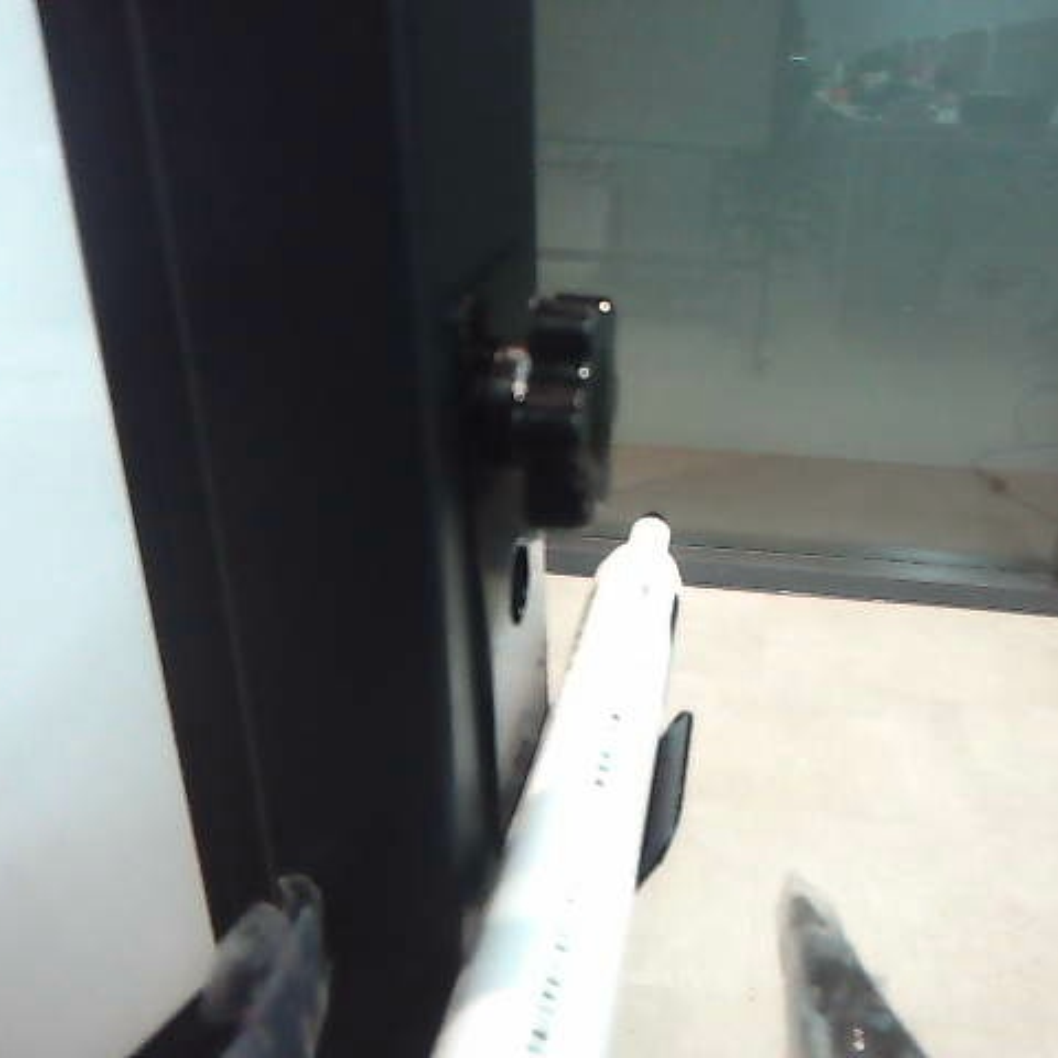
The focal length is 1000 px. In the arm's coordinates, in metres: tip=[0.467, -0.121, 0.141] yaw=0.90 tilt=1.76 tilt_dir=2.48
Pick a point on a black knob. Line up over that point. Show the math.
Black knob: at (549, 395)
Spot straight below the gripper: (553, 915)
Error right in the picture ≈ -0.003 m
Error up in the picture ≈ 0.008 m
Picture right, in the arm's axes = (cos(yaw), sin(yaw)) = (cos(0.90), sin(0.90)) = (0.622, 0.783)
Picture up, in the arm's axes = (-sin(yaw), cos(yaw)) = (-0.783, 0.622)
Move = error right × picture right + error up × picture up = -0.003 × (0.622, 0.783) + 0.008 × (-0.783, 0.622) = (-0.008, 0.003) m
Goal = tip + move = (0.467, -0.121) + (-0.008, 0.003) = (0.459, -0.118) m
Length of the move = √((-0.008)² + 0.003²) = 0.009 m
Lined up already (within 0.02 m)? 0.009 < 0.02, so yes
